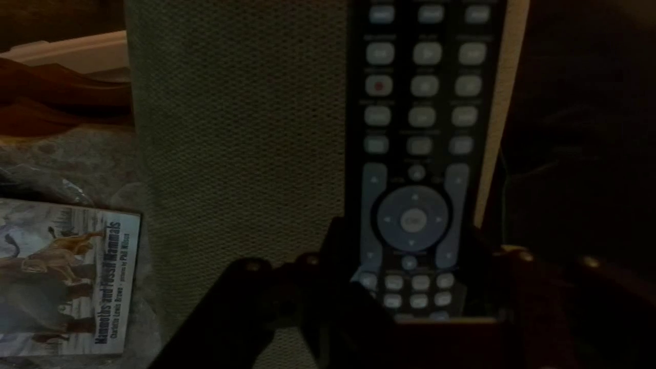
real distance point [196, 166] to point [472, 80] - 15.2 cm
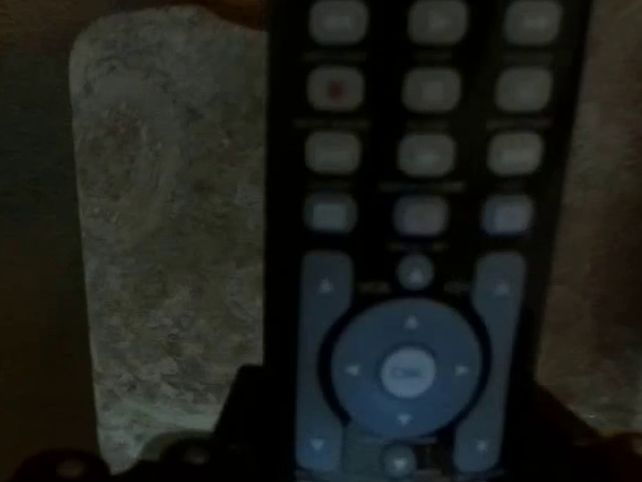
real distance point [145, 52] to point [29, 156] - 58.5 cm
